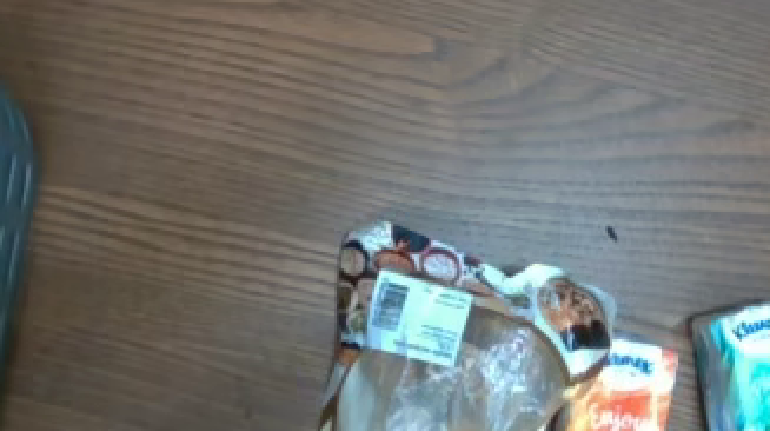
* **sensor-to-white barcode label seen at (417,316) distance:** 378 mm
* **object width the white barcode label seen at (417,316):** 48 mm
